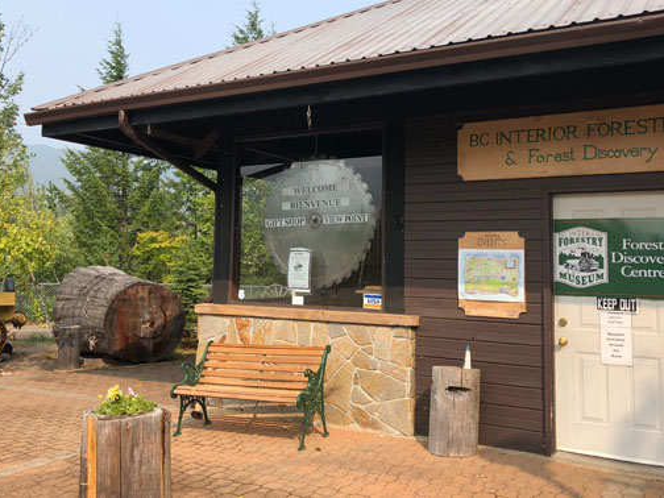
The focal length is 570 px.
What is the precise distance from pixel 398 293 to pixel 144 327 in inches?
259

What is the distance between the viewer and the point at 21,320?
12.6 metres

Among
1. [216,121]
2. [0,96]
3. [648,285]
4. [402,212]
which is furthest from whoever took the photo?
[0,96]

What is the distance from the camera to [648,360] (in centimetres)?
491

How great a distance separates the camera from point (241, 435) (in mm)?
5679

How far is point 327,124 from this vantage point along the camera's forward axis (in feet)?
21.0

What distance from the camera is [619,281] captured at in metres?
5.06

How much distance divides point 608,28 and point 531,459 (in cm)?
349

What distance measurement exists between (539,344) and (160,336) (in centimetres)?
788

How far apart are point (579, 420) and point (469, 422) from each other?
96 centimetres

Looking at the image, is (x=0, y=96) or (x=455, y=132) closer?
(x=455, y=132)

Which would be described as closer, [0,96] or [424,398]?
[424,398]

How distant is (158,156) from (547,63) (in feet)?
16.0

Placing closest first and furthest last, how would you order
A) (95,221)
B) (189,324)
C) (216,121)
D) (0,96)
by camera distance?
(216,121), (0,96), (189,324), (95,221)

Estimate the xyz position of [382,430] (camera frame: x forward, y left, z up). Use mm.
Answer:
(5742, -502, -1808)

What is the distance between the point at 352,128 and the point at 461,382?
2.88 m

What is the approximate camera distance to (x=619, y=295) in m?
5.05

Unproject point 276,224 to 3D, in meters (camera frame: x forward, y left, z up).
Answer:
(6.81, 0.67, 0.29)

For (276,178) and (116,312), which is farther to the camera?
(116,312)

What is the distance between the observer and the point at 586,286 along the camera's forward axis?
17.0 ft

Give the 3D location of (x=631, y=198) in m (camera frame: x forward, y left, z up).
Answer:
(5.04, -2.56, 0.43)

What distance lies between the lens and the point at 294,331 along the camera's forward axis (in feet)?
20.6

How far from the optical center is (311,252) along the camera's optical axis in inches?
258
